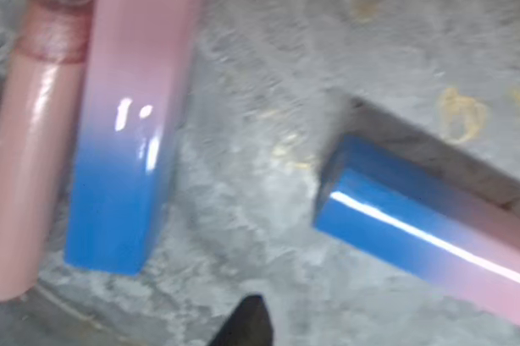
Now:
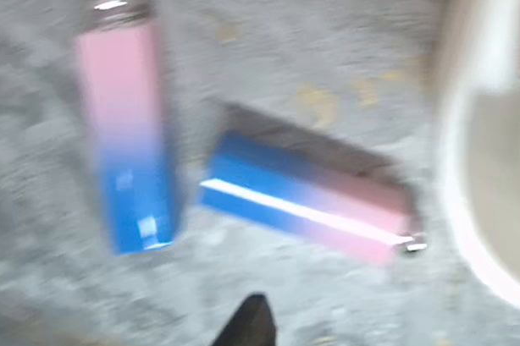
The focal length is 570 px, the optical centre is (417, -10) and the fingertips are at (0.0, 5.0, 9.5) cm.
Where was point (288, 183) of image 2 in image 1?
[417, 206]
